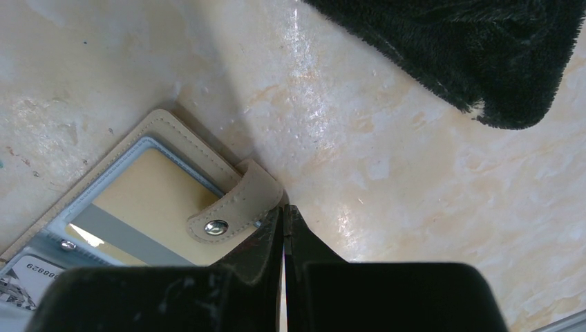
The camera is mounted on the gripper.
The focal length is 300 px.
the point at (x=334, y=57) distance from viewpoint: 12.4 cm
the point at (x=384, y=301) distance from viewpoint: 3.1 cm
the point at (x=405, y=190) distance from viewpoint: 16.7 cm
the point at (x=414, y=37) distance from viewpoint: 11.3 cm
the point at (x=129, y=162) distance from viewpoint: 12.1 cm
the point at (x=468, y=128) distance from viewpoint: 15.6 cm
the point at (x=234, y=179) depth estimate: 13.6 cm
